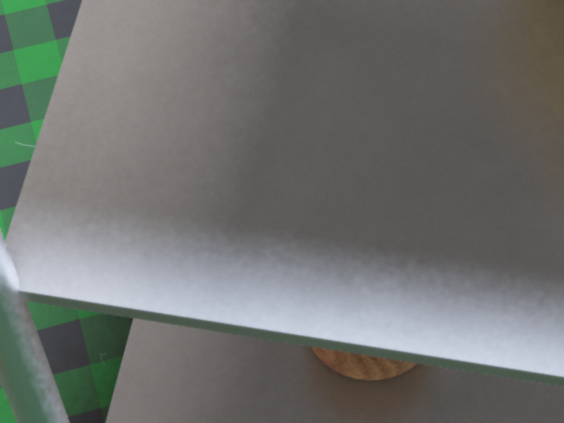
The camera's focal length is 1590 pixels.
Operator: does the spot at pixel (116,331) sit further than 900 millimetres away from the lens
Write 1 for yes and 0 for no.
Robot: 0
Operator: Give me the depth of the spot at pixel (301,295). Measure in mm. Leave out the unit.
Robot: 429
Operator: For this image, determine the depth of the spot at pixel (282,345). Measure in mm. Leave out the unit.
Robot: 621
